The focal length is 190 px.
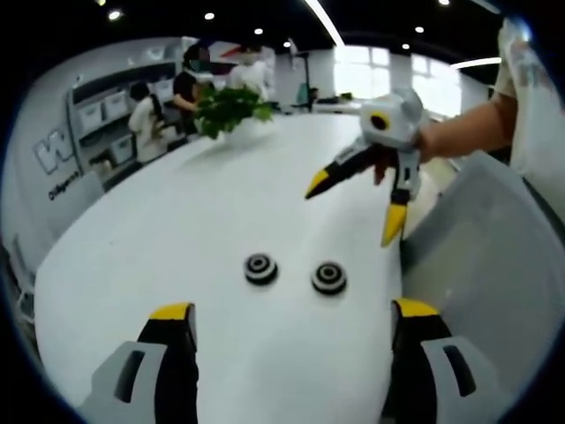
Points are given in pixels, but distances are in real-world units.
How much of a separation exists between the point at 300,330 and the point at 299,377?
0.179ft

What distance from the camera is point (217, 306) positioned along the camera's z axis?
203 mm

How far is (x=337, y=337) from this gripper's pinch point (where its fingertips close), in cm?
9.7

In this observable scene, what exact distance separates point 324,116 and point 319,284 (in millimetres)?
1594

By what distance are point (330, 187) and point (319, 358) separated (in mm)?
217

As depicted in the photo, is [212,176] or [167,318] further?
[212,176]

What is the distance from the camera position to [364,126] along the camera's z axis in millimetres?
211

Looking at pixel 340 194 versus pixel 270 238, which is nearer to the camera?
pixel 270 238

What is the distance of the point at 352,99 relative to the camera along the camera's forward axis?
3291 mm

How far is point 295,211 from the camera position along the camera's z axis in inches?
13.70

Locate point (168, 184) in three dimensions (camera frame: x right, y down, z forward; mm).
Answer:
(-414, -111, 540)

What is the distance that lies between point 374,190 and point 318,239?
20.4 cm

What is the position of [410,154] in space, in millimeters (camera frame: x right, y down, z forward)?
(159, -82, 200)

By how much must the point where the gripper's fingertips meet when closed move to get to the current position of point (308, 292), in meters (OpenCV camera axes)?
(0.020, 0.034, 0.098)

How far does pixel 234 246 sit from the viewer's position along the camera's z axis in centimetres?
28.6

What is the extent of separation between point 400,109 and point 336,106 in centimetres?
331.2

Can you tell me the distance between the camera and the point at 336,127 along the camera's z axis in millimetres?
985

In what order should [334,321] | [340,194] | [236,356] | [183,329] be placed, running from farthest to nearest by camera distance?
1. [340,194]
2. [334,321]
3. [236,356]
4. [183,329]

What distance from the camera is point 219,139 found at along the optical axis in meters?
1.015

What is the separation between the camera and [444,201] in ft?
0.614

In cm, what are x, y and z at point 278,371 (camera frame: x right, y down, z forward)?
(-1.0, 15.3, 13.9)

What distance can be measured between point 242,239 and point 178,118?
2883 millimetres

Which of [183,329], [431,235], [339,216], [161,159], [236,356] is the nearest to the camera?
[183,329]

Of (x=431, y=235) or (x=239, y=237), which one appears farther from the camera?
(x=239, y=237)

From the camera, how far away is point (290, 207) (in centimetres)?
36.0

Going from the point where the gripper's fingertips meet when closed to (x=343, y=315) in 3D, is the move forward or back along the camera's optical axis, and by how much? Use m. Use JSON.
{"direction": "forward", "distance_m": 0.068}

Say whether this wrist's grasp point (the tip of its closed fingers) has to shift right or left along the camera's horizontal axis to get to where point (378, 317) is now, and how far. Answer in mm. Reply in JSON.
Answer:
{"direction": "right", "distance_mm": 98}
